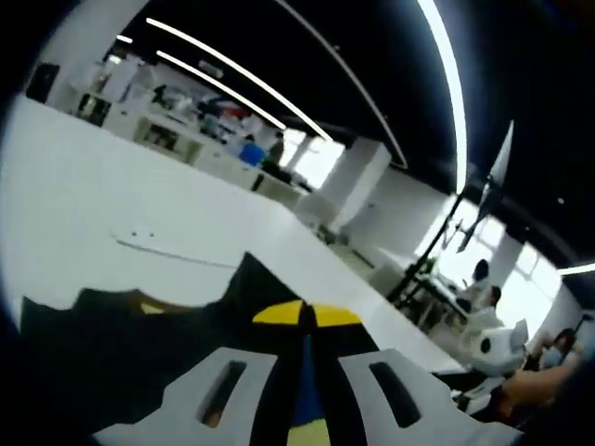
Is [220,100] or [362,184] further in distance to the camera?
[220,100]

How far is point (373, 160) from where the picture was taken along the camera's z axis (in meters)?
4.07

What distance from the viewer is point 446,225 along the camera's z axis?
68.1cm

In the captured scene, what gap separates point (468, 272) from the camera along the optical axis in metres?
2.90

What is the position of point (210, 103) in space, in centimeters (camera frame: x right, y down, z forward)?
(-255.9, -340.6, 461.6)

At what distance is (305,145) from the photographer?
5.80 metres

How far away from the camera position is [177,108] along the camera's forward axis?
4.06m

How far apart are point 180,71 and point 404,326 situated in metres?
6.63

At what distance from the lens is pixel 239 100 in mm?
4988

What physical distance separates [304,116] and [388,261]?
15.384ft

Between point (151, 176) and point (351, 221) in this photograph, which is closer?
point (151, 176)

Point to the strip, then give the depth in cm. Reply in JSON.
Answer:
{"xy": [175, 255], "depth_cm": 25.9}

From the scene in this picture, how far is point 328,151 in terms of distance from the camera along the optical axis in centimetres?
532.5

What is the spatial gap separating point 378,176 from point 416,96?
237.0cm

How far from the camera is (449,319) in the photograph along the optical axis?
4.723 feet

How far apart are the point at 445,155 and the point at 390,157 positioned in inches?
61.06

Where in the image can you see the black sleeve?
[137, 346]

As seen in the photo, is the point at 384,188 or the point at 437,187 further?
the point at 384,188

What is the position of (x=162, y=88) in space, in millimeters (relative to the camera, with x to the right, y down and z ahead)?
(-3780, -3635, 3586)
